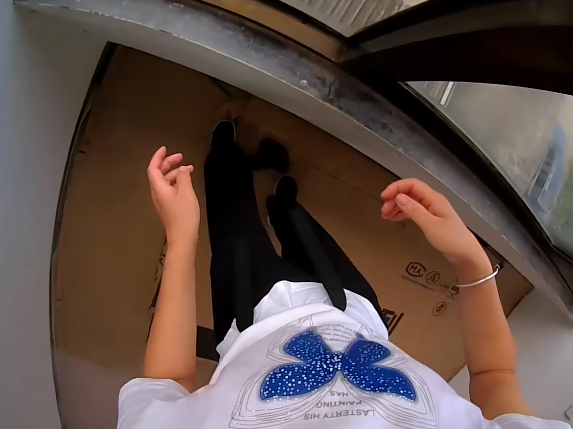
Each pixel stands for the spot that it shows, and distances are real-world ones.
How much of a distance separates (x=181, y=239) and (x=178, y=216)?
0.03 meters

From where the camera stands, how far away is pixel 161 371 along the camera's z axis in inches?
12.35

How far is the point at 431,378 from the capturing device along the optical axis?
245mm

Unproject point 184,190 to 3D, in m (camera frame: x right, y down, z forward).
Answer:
(-0.136, -0.034, 0.389)

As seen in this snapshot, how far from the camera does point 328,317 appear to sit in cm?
38.9

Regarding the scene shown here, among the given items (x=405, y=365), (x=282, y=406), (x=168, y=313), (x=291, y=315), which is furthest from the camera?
(x=291, y=315)

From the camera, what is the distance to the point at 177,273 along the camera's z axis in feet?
1.21

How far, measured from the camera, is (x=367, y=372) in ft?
0.82

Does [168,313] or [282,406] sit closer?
[282,406]

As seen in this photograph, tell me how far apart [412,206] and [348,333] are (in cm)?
17.6

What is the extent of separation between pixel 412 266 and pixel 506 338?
1368 mm

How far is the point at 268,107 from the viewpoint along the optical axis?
1152mm

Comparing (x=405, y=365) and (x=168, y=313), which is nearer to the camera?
(x=405, y=365)

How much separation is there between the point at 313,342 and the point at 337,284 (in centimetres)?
17.0

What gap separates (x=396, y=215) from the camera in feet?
1.33

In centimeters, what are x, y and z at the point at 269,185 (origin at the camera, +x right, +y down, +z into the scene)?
(-7.3, -12.6, 129.3)

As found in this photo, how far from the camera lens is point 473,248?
316 millimetres

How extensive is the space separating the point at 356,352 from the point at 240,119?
1.06 metres

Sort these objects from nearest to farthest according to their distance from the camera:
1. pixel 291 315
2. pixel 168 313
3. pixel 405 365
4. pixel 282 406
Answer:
pixel 282 406, pixel 405 365, pixel 168 313, pixel 291 315

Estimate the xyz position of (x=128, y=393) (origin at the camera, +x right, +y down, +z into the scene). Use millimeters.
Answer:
(-181, 197, 263)

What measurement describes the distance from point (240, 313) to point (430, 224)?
0.31 m

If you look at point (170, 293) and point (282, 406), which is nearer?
point (282, 406)

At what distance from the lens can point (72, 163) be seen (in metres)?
1.08
